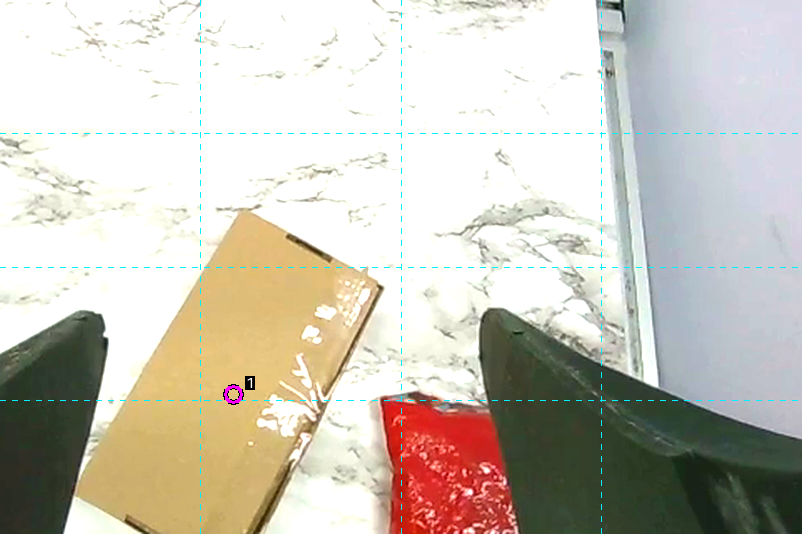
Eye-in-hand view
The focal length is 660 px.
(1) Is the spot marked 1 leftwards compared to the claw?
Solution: Yes
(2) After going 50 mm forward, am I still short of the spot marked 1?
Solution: Yes
